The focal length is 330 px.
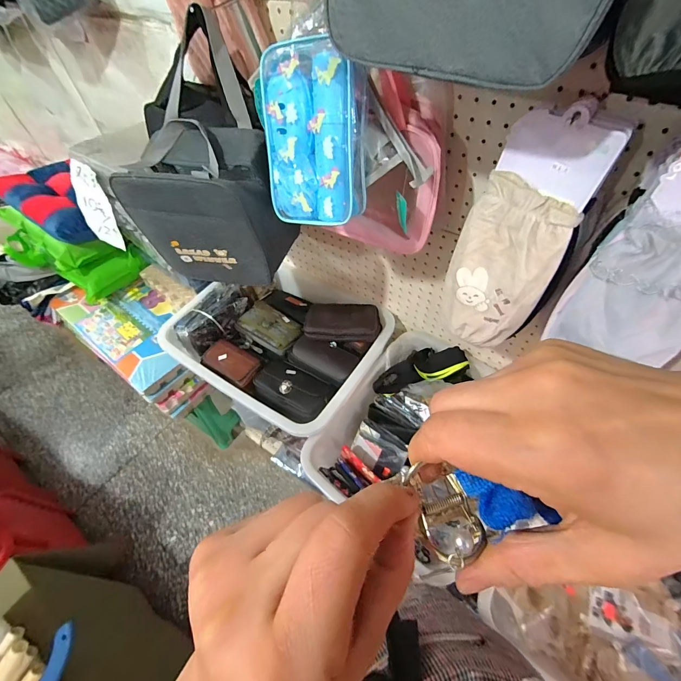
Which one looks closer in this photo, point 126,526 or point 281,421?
point 281,421

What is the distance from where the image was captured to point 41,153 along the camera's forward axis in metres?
1.900

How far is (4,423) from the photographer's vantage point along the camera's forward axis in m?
1.604

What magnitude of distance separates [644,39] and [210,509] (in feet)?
5.053

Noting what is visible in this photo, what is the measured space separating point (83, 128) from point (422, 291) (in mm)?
1718

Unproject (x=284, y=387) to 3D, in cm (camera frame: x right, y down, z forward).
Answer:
(-12.8, 10.9, 76.3)

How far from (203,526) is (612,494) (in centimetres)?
145.5

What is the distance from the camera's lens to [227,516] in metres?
1.261

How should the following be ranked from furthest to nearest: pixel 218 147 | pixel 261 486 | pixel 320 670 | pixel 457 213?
pixel 261 486, pixel 457 213, pixel 218 147, pixel 320 670

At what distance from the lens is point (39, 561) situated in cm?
89.2

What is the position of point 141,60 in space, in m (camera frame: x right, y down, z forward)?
(-0.550, -0.772, 0.918)

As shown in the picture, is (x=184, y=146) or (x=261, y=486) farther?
(x=261, y=486)

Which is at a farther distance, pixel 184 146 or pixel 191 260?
pixel 191 260

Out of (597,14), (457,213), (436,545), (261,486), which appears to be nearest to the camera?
(436,545)

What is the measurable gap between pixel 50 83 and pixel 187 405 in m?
1.436

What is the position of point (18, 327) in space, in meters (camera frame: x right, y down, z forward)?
(-1.886, -0.078, 1.944)

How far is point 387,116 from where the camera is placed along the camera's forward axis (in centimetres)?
44.5

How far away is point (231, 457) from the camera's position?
1400 mm

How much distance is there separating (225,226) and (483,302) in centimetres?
42.7

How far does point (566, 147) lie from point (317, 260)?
24.51 inches

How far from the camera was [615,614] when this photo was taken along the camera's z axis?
0.525m

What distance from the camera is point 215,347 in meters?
0.855

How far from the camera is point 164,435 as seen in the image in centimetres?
148.9
